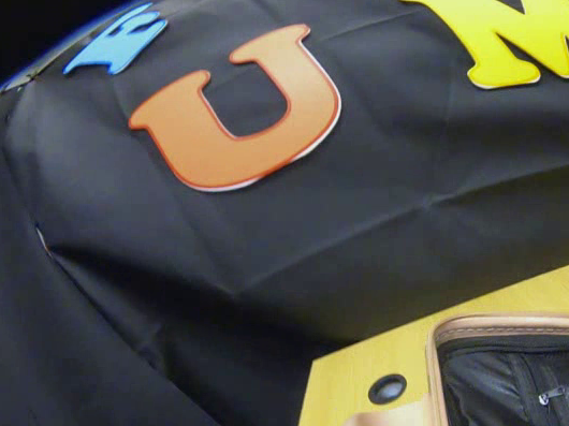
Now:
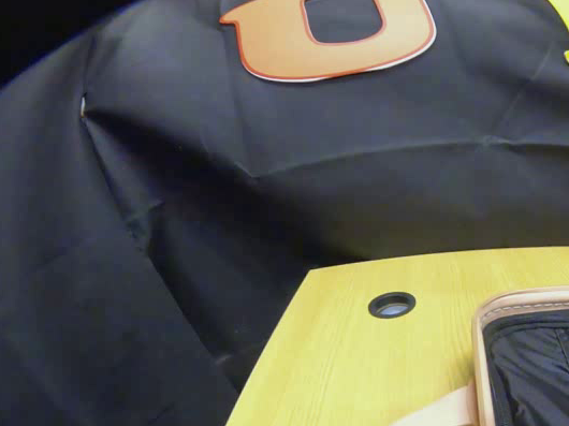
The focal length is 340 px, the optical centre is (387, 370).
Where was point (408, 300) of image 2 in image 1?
[401, 380]
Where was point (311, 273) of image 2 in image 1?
[315, 363]
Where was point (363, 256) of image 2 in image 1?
[355, 339]
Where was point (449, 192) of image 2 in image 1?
[409, 264]
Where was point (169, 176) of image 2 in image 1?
[159, 302]
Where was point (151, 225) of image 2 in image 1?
[162, 350]
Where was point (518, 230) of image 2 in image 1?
[483, 279]
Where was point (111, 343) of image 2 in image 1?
out of view
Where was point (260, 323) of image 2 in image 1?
[287, 410]
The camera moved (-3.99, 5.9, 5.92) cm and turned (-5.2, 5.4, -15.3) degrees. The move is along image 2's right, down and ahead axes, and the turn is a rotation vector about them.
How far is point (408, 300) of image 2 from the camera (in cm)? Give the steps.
Match in image 1: (401, 380)
Lens distortion: too large to triangulate
Depth ≈ 34.4 cm
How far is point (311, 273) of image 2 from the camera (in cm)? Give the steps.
Match in image 1: (315, 363)
Lens distortion: too large to triangulate
Depth ≈ 45.0 cm
